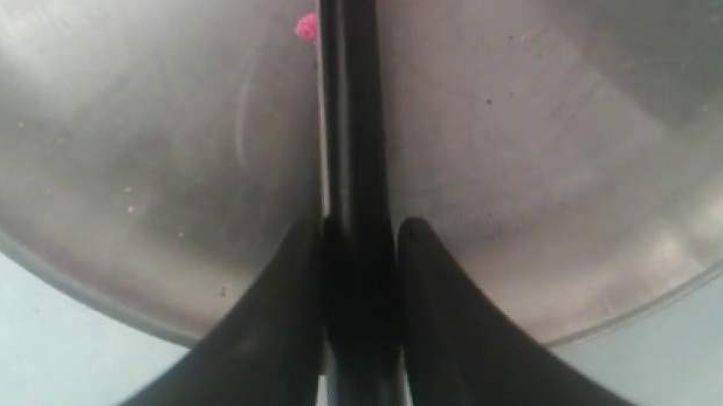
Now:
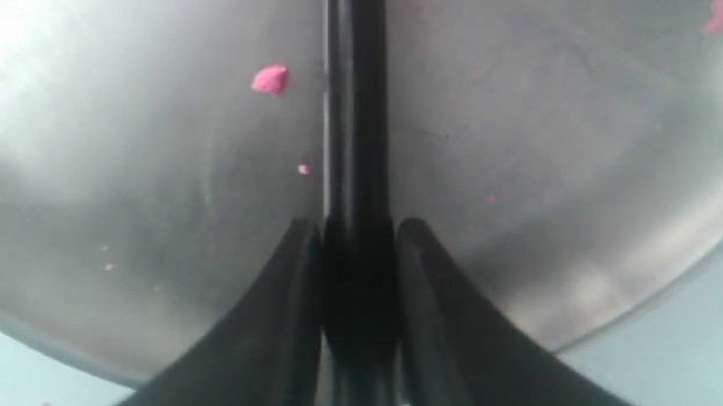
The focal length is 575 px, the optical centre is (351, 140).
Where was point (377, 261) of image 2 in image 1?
on the gripper
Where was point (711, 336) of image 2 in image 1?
out of view
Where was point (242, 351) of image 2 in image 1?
on the gripper
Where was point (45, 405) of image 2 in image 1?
out of view
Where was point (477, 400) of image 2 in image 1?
on the gripper
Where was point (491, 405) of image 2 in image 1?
on the gripper
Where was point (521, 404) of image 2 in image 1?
on the gripper
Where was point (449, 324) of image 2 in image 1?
on the gripper
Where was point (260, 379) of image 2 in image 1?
on the gripper
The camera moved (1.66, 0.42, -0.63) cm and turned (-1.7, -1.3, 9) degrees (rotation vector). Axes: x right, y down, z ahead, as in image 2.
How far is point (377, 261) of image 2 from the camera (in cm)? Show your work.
In image 1: it moves with the camera, so can't triangulate
Depth by eye ~ 10.0 cm
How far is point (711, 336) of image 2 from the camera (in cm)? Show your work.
In image 1: out of view, so can't triangulate
Depth by eye ~ 16.3 cm
